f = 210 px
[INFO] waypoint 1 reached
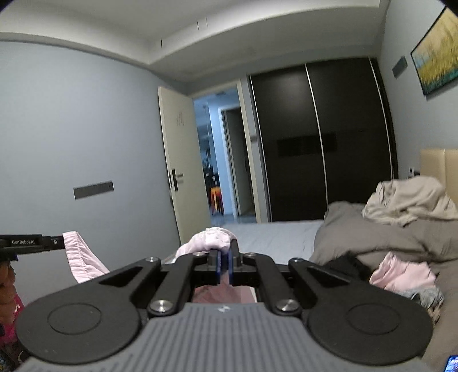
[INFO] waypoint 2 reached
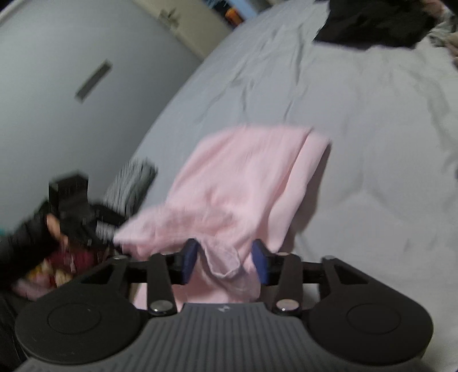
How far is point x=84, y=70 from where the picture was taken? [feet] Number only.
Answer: 4.2
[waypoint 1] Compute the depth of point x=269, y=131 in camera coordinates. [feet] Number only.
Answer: 8.9
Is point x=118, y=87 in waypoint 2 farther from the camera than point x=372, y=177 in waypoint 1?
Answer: No.
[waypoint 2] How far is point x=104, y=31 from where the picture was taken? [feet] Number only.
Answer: 4.2
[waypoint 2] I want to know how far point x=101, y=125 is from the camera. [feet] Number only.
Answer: 4.8
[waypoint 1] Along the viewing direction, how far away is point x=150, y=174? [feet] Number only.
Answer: 7.5
